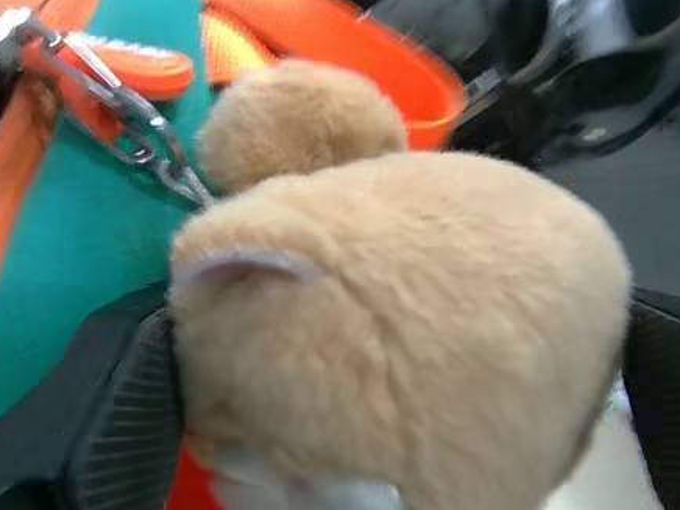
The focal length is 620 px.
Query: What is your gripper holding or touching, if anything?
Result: The gripper appears to be holding a beige plush toy between its black fingers.
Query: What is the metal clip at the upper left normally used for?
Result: It is used to fasten something so it can be attached and detached easily.
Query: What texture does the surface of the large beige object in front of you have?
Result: Soft, short and fuzzy fur
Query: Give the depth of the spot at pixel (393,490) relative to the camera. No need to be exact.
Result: 7cm
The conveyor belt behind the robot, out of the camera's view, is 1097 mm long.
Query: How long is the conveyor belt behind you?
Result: 1097 mm
